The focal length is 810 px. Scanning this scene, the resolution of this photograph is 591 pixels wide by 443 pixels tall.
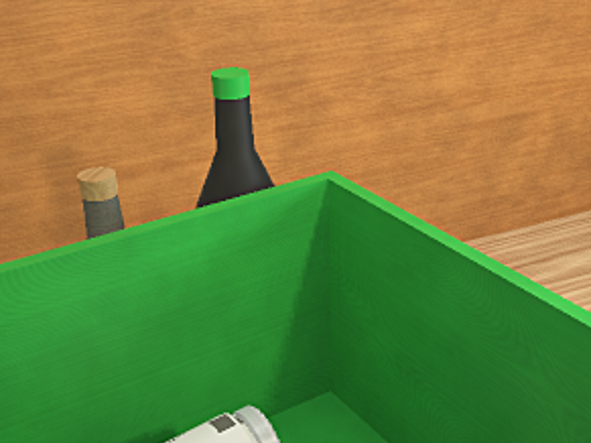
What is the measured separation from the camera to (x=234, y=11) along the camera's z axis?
0.918 m

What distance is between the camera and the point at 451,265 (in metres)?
0.553

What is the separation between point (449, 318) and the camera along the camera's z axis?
570mm

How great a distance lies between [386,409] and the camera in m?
0.677

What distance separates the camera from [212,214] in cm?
61.3

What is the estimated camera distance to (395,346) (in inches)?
25.24

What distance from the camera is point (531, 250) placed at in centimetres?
99.9
